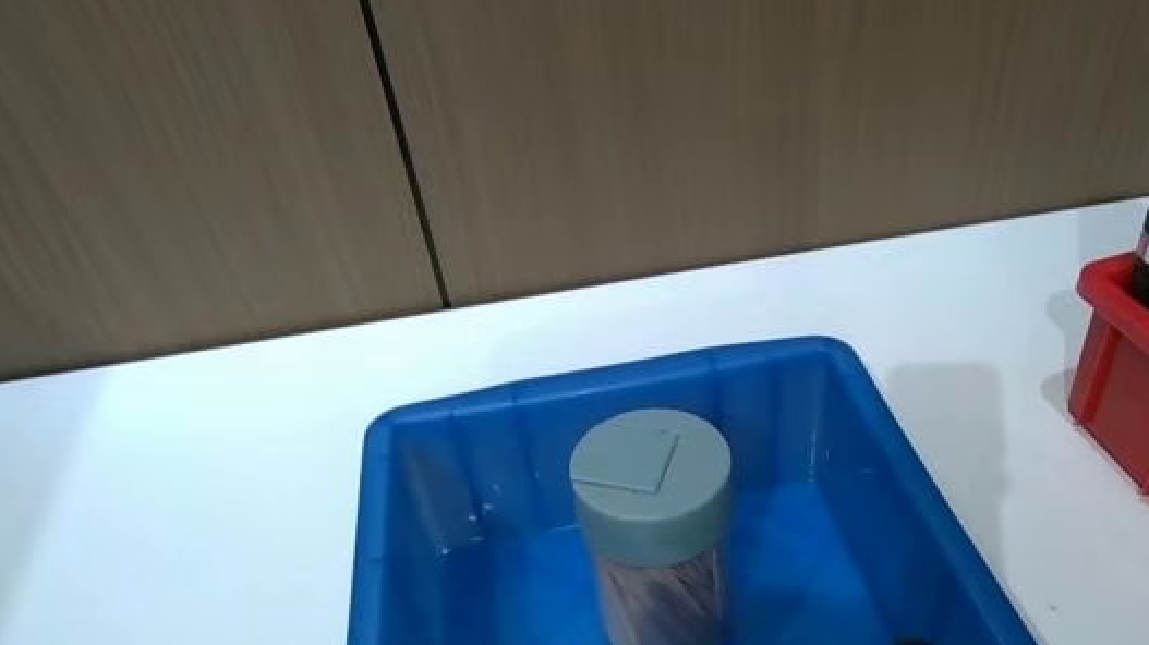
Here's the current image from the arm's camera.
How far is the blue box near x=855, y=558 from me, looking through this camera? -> 32.3 centimeters.
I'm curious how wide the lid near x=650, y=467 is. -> 4.5 centimeters.
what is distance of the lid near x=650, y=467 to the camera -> 25.4 centimeters.
